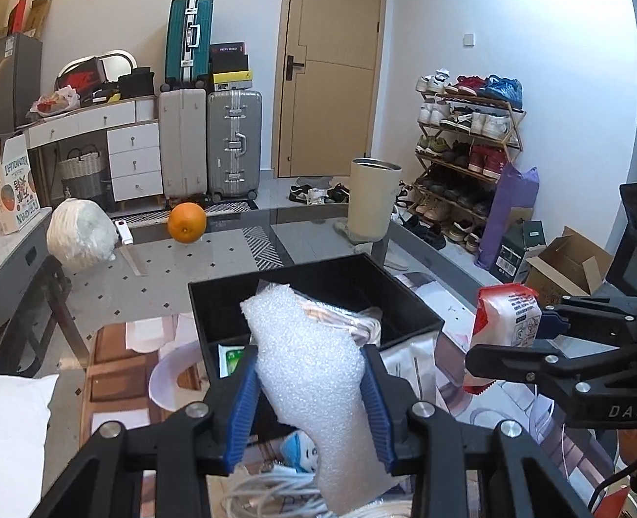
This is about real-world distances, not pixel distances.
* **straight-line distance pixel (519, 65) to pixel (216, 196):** 2040 mm
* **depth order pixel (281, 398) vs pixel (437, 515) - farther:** pixel (281, 398)
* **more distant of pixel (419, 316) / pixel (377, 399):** pixel (419, 316)
